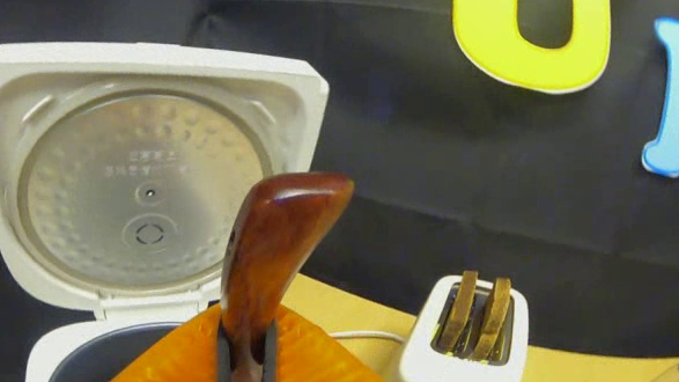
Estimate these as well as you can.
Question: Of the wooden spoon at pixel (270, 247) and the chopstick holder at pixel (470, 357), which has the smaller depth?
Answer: That's the wooden spoon.

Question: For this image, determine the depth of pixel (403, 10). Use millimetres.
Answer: Roughly 655 mm from the viewpoint.

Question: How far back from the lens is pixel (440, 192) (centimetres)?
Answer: Roughly 72.1 cm from the viewpoint.

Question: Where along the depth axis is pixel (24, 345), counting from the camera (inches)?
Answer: I'd estimate 25.0 in.

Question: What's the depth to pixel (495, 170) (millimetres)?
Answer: I'd estimate 667 mm.

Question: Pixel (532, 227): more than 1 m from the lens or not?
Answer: No

